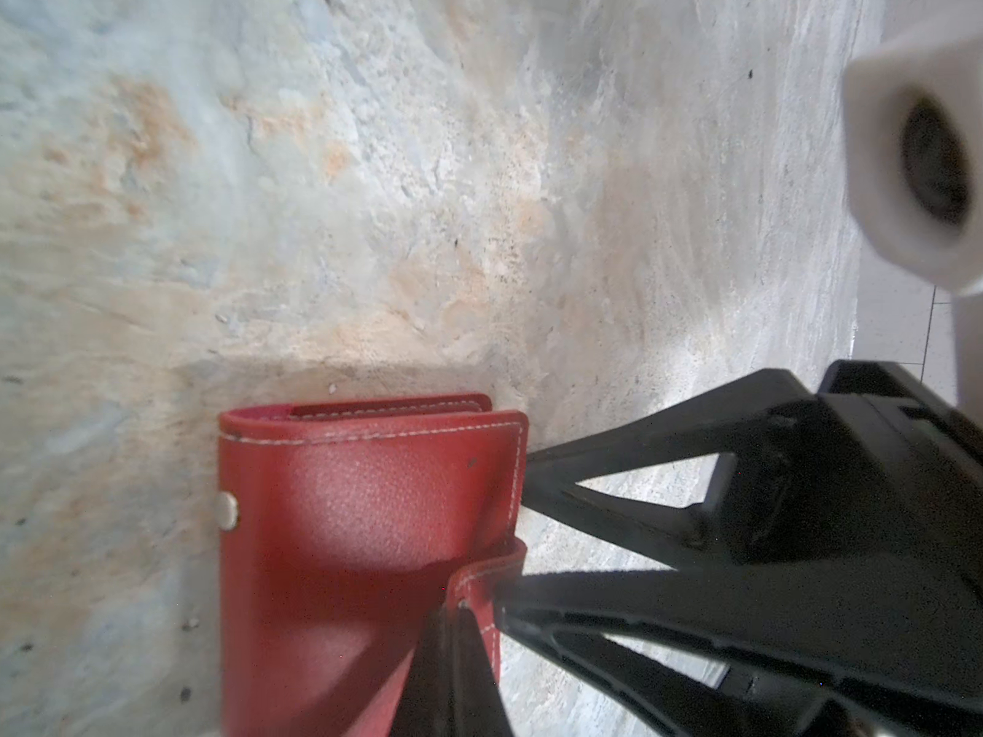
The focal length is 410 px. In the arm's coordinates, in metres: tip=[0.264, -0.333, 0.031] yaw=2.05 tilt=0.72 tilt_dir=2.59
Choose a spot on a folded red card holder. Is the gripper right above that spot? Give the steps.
Folded red card holder: pixel (363, 510)
Where the gripper would land: (421, 609)
Error right in the image ≈ -0.015 m
Error up in the image ≈ 0.027 m
Image right, in the arm's axes = (cos(yaw), sin(yaw)) = (cos(2.05), sin(2.05)) = (-0.461, 0.887)
Image up, in the arm's axes = (-sin(yaw), cos(yaw)) = (-0.887, -0.461)
Move = error right · image right + error up · image up = -0.015 · (-0.461, 0.887) + 0.027 · (-0.887, -0.461) = (-0.017, -0.026) m
New position = tip + move = (0.264, -0.333) + (-0.017, -0.026) = (0.247, -0.359) m
Distance to move = √((-0.017)² + (-0.026)²) = 0.031 m
Lined up (within 0.02 m)? 0.031 ≥ 0.02, so no
